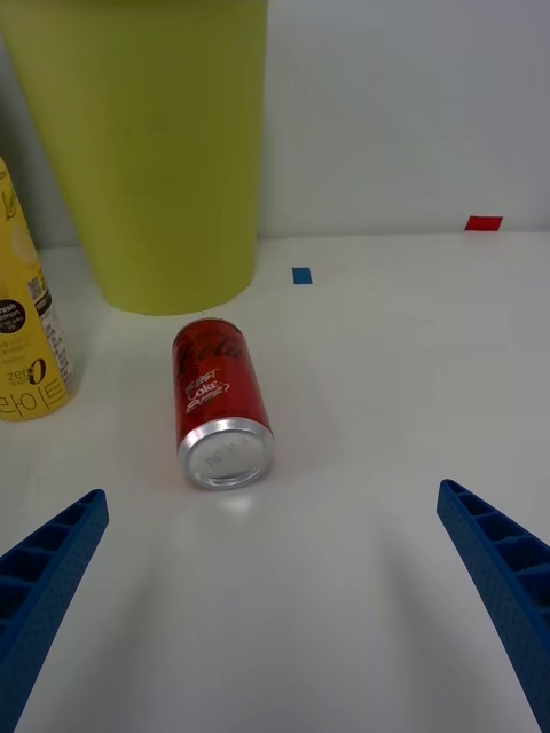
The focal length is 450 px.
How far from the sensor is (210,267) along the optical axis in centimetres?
39.3

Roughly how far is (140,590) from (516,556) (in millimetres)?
169

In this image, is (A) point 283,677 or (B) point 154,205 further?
(B) point 154,205

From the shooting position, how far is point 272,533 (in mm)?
235

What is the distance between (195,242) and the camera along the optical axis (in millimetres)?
371

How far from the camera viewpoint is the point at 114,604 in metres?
0.207

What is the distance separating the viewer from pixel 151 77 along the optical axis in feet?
0.929

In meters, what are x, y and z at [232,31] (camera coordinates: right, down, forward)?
(-0.027, -0.221, 0.292)

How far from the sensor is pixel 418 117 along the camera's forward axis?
1.572 ft

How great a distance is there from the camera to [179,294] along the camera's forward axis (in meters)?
0.398

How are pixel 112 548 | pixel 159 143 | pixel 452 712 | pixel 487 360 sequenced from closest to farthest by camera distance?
pixel 452 712
pixel 112 548
pixel 159 143
pixel 487 360

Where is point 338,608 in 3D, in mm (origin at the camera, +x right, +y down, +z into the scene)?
(30, 111, 205)

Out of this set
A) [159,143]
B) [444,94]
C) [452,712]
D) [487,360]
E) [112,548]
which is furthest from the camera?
[444,94]

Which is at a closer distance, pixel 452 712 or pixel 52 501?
pixel 452 712

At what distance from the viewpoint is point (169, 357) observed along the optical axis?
359 millimetres

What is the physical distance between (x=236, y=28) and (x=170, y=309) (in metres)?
0.217

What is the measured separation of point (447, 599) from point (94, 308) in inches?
14.43

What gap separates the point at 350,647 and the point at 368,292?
0.321m

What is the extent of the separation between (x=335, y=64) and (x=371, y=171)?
0.378ft

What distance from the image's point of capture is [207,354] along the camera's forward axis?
0.270m

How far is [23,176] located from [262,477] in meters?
0.440

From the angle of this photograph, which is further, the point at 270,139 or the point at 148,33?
the point at 270,139

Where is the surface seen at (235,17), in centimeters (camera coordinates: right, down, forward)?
(-2.5, -22.8, 28.9)
